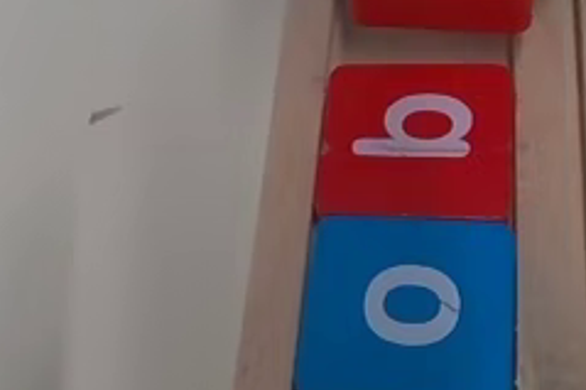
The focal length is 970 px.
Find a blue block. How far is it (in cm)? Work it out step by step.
Location: (408, 310)
Edge pixels: (304, 302), (514, 321)
Size in pixels = √((514 − 304)² + (321 − 302)²) = 211 px
Real size ≈ 2.8 cm
Distance from the camera = focal length × real size / size in pixels = 970 × 2.8 / 211 = 12.9 cm
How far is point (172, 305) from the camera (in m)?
0.152
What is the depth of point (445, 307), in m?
0.130
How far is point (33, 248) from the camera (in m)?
0.164
